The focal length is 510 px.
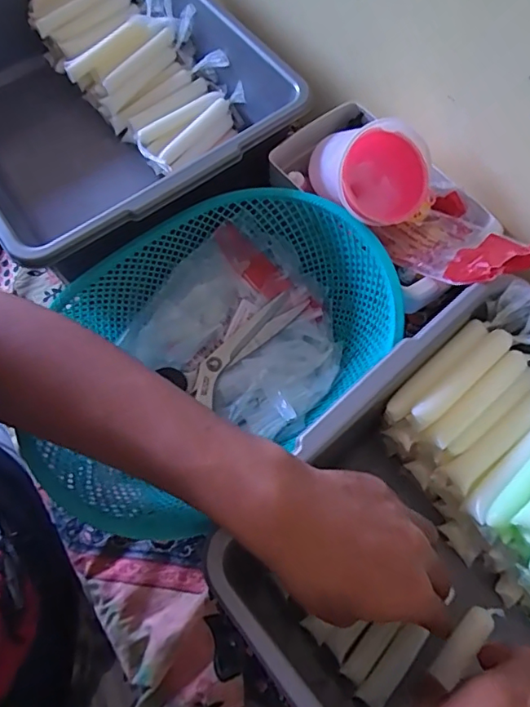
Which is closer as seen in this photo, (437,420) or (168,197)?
(437,420)

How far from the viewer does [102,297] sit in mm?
440

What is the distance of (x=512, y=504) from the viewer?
14.45 inches

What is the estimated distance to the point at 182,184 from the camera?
413mm

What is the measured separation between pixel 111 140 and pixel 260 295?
0.894ft

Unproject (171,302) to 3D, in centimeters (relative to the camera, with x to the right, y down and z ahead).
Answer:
(-8.8, -5.0, 47.3)

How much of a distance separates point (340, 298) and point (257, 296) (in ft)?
0.26

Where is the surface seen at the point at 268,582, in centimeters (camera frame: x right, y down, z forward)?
(0.1, 17.7, 44.0)

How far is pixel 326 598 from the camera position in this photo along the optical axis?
30.2cm

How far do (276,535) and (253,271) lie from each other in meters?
0.26

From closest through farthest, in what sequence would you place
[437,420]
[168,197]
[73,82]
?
[437,420] < [168,197] < [73,82]

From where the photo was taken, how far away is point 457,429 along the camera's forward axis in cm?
37.7

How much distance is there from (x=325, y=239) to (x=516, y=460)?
22.6 cm

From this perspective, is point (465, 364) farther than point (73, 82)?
No

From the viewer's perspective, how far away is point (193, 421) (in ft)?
1.01

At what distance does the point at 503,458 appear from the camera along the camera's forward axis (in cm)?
39.1

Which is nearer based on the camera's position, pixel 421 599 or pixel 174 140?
pixel 421 599

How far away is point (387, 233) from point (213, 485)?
28.0 cm

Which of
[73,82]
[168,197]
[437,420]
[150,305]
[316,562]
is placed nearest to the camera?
[316,562]

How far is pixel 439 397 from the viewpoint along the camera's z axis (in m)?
0.38

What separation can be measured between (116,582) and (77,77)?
0.50 m

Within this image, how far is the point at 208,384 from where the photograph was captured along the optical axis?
46.6cm

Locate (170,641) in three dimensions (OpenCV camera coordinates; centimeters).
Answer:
(-7.1, 20.9, 41.3)
